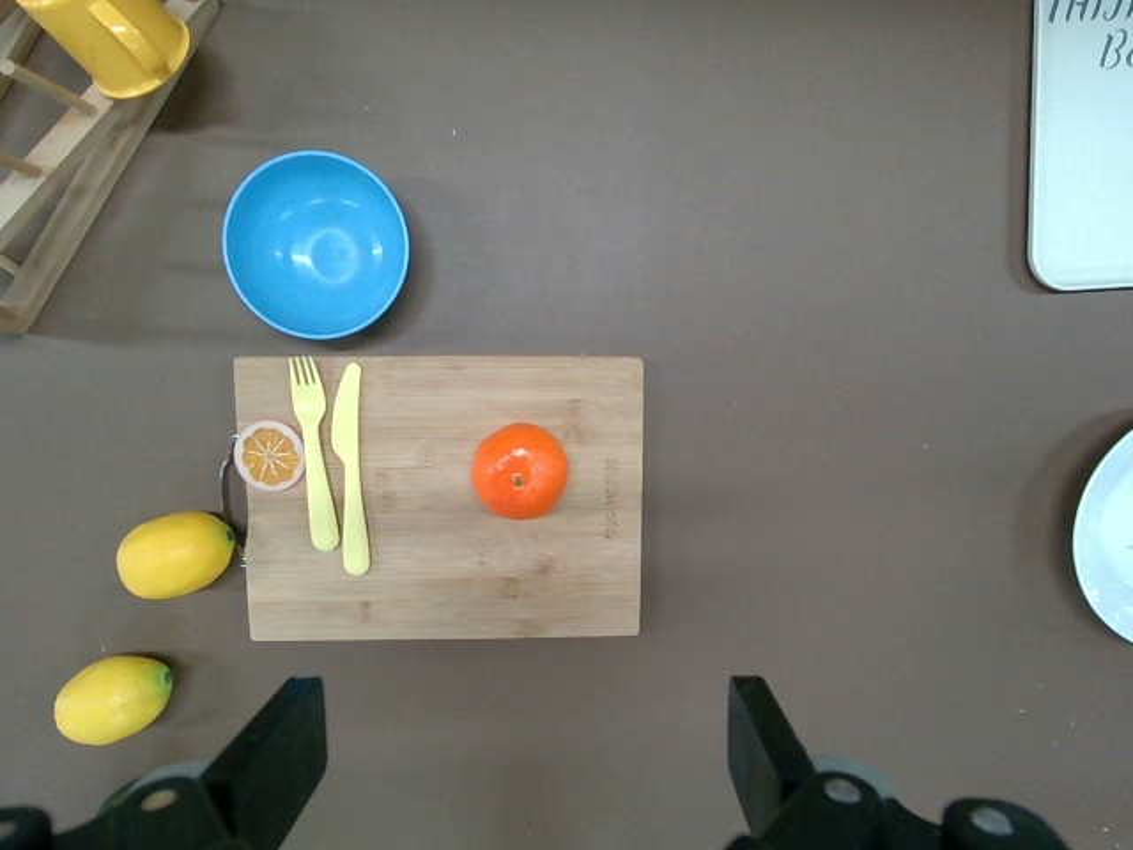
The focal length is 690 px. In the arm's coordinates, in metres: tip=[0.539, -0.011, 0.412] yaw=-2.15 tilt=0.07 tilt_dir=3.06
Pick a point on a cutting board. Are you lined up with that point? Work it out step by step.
Cutting board: at (457, 571)
Going straight down, the gripper lands at: (542, 442)
Offset right in the picture ~ -0.075 m
Offset up in the picture ~ -0.114 m
Picture right, in the arm's axes = (cos(yaw), sin(yaw)) = (cos(-2.15), sin(-2.15)) = (-0.547, -0.837)
Picture up, in the arm's axes = (-sin(yaw), cos(yaw)) = (0.837, -0.547)
Move = offset right * picture right + offset up * picture up = -0.075 * (-0.547, -0.837) + (-0.114) * (0.837, -0.547) = (-0.054, 0.125) m
Goal = tip + move = (0.539, -0.011) + (-0.054, 0.125) = (0.485, 0.114) m
Length of the move = sqrt((-0.054)**2 + 0.125**2) = 0.136 m
Lined up (within 0.02 m)? 0.136 >= 0.02, so no
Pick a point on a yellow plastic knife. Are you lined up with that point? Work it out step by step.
Yellow plastic knife: at (344, 425)
Going straight down, the gripper lands at: (542, 442)
Offset right in the picture ~ -0.159 m
Offset up in the picture ~ 0.012 m
Picture right, in the arm's axes = (cos(yaw), sin(yaw)) = (cos(-2.15), sin(-2.15)) = (-0.547, -0.837)
Picture up, in the arm's axes = (-sin(yaw), cos(yaw)) = (0.837, -0.547)
Move = offset right * picture right + offset up * picture up = -0.159 * (-0.547, -0.837) + 0.012 * (0.837, -0.547) = (0.097, 0.127) m
Goal = tip + move = (0.539, -0.011) + (0.097, 0.127) = (0.636, 0.116) m
Length of the move = sqrt(0.097**2 + 0.127**2) = 0.160 m
Lined up (within 0.02 m)? 0.160 >= 0.02, so no
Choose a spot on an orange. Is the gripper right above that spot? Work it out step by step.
Orange: at (521, 468)
Going straight down, the gripper lands at: (542, 442)
Offset right in the picture ~ -0.015 m
Offset up in the picture ~ -0.017 m
Picture right, in the arm's axes = (cos(yaw), sin(yaw)) = (cos(-2.15), sin(-2.15)) = (-0.547, -0.837)
Picture up, in the arm's axes = (-sin(yaw), cos(yaw)) = (0.837, -0.547)
Move = offset right * picture right + offset up * picture up = -0.015 * (-0.547, -0.837) + (-0.017) * (0.837, -0.547) = (-0.006, 0.022) m
Goal = tip + move = (0.539, -0.011) + (-0.006, 0.022) = (0.533, 0.011) m
Length of the move = sqrt((-0.006)**2 + 0.022**2) = 0.023 m
Lined up (within 0.02 m)? 0.023 >= 0.02, so no
